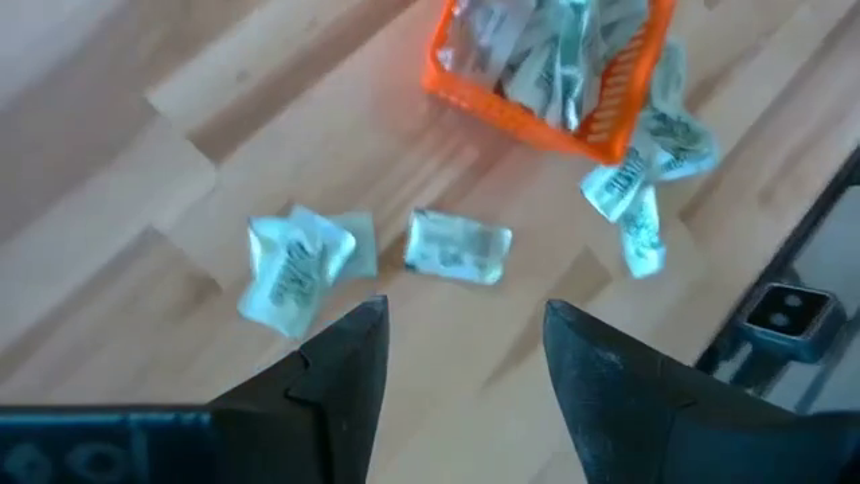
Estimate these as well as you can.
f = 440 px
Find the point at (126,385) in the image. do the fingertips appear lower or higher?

In the image, the fingertips appear higher than the point at (126,385).

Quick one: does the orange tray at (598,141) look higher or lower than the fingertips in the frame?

The orange tray at (598,141) is higher in the frame.

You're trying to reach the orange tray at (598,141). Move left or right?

Confirmed: right.

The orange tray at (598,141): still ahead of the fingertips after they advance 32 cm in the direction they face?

no

